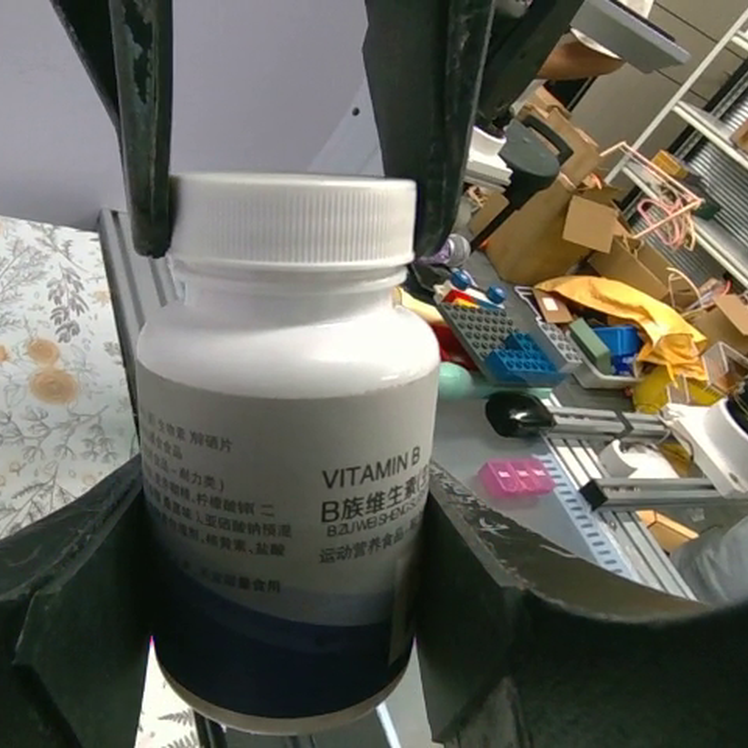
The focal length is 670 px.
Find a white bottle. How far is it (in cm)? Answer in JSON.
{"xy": [287, 359], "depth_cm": 9.2}
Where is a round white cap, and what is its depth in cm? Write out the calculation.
Position in the image: (296, 222)
Opposite edges: (176, 219), (414, 225)
Span in pixels = sqrt((414 - 176)^2 + (225 - 219)^2) = 238 px
Real span: about 3.4 cm
Depth = focal length * real span / span in pixels = 670 * 3.4 / 238 = 9.6 cm
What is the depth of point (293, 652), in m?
0.105
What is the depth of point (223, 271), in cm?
9.2
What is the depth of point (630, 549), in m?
0.754
